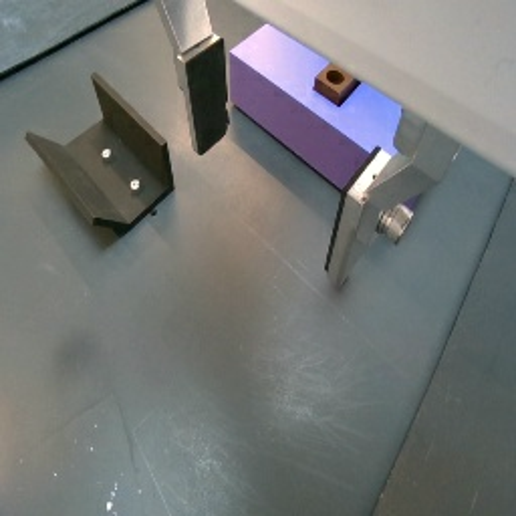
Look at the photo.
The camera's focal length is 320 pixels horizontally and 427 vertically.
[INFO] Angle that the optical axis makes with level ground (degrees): 56
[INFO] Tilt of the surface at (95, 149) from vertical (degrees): 89
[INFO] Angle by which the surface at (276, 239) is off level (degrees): 0
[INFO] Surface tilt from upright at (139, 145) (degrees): 2
